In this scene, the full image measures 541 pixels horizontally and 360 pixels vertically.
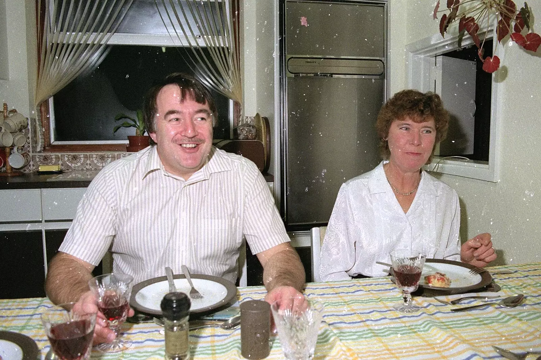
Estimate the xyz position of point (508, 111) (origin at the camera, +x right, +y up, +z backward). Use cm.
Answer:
(113, 33, -208)

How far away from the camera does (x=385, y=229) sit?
174 cm

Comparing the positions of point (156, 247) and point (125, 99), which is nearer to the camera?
point (156, 247)

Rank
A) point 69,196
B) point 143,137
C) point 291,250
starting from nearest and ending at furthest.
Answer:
point 291,250, point 69,196, point 143,137

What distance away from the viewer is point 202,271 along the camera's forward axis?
5.11ft

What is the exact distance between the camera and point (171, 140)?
4.94 feet

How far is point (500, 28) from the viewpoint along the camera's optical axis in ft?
6.52

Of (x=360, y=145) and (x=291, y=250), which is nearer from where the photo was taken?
(x=291, y=250)

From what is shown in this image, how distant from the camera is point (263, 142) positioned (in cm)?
316

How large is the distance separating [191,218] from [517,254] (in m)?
1.52

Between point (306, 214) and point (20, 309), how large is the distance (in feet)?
6.99

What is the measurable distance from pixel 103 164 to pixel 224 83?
3.74ft

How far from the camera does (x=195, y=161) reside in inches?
59.6

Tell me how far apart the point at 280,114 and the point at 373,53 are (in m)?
0.78

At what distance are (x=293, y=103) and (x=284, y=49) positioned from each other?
358mm

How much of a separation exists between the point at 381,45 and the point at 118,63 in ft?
6.54

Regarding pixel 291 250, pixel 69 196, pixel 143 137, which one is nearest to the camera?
pixel 291 250

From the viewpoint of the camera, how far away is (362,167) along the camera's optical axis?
3062 mm

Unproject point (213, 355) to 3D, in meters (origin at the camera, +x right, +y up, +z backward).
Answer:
(-0.11, -0.35, -0.88)

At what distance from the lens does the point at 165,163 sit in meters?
1.57

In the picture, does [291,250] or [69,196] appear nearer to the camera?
[291,250]

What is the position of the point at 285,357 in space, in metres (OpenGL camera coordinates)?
(0.03, -0.35, -0.86)

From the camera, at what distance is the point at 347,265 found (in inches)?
66.9
